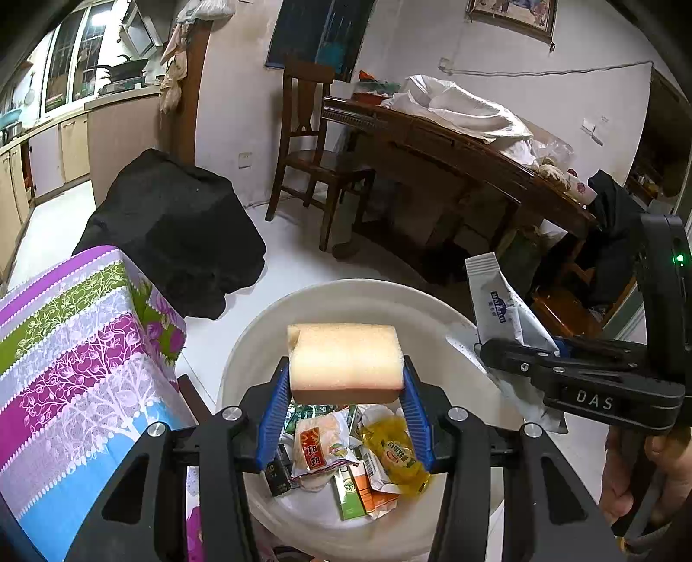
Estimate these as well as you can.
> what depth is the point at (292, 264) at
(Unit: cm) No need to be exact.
Roughly 122cm.
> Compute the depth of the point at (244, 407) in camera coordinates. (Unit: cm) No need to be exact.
Roughly 8cm.
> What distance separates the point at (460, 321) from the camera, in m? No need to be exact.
Roughly 0.25m.
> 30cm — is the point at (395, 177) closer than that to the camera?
No.
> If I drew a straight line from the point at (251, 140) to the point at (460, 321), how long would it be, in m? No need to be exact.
Roughly 1.48m.
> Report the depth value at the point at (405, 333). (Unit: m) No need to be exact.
Roughly 0.29m.
